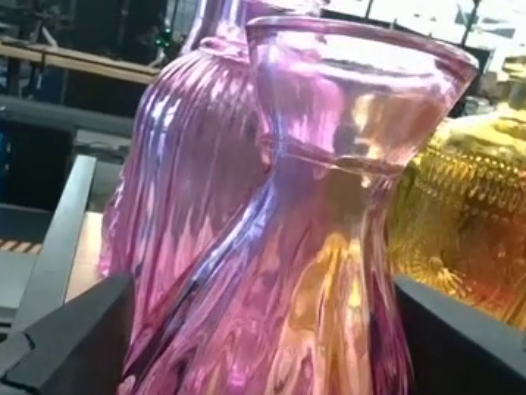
where's the pink vase @ 293,284 from the tool tip, lateral vertical and depth
In m, please.
Right by 0.003 m, up by 0.014 m, back by 0.020 m.
